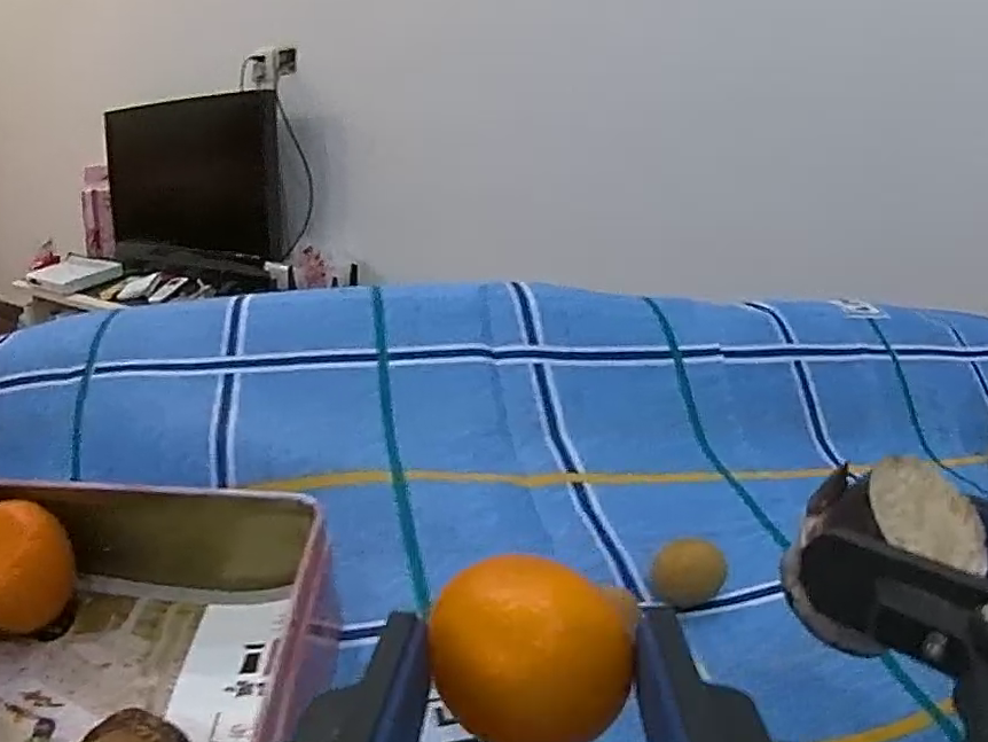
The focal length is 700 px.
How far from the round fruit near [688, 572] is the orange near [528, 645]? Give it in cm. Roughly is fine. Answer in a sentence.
The round fruit near [688, 572] lies at a distance from the orange near [528, 645] of about 15 centimetres.
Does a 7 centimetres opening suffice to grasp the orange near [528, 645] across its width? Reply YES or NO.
YES
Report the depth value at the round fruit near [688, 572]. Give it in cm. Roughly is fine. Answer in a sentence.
From the lens, the round fruit near [688, 572] is about 25 centimetres away.
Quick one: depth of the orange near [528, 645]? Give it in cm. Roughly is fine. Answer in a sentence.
The z-distance from the camera to the orange near [528, 645] is 11 centimetres.
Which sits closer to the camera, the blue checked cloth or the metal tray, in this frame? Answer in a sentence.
The nearer to the camera, of the blue checked cloth and the metal tray, is the metal tray.
